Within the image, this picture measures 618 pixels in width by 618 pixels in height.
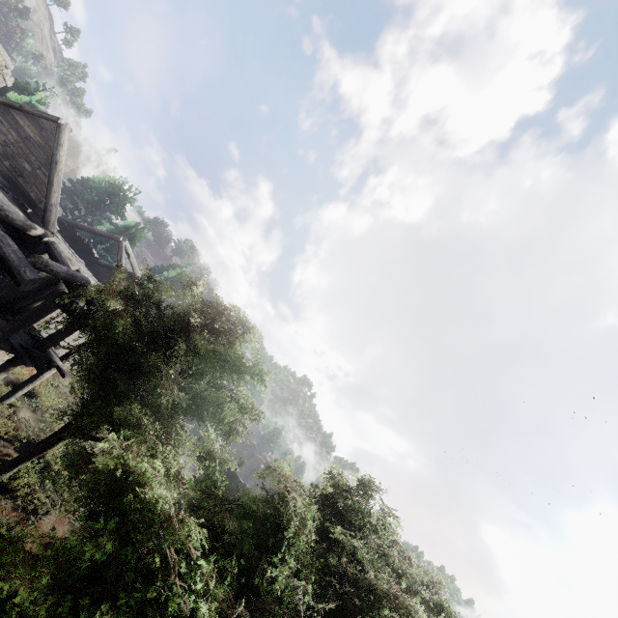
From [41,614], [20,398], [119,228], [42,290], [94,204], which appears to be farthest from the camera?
[94,204]

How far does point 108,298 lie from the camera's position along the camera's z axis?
8.83m

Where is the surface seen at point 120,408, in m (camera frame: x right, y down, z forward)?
(-4.64, 2.46, 7.60)

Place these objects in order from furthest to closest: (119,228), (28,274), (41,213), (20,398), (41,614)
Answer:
1. (119,228)
2. (20,398)
3. (41,213)
4. (28,274)
5. (41,614)

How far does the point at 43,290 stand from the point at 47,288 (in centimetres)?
15

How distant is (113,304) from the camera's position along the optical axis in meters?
8.84

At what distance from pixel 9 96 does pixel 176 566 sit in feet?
106

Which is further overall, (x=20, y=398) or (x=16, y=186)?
(x=20, y=398)

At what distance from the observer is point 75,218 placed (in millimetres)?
34844

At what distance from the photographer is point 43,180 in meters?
12.1

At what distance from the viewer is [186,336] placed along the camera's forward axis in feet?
34.3

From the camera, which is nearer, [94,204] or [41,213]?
[41,213]

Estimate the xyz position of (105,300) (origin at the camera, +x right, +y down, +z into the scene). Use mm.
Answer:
(-6095, -246, 9266)

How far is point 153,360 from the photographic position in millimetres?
8750

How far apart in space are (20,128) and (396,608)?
1989 centimetres

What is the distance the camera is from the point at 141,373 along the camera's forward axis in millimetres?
9227

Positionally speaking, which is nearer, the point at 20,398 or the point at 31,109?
the point at 31,109

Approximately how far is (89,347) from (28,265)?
3.20m

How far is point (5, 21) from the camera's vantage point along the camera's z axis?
168ft

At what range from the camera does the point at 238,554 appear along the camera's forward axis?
4.76m

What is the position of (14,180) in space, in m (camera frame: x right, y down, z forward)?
(-11.30, -4.95, 11.88)

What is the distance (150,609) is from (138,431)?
214 inches

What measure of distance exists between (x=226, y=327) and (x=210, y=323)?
4.55 feet
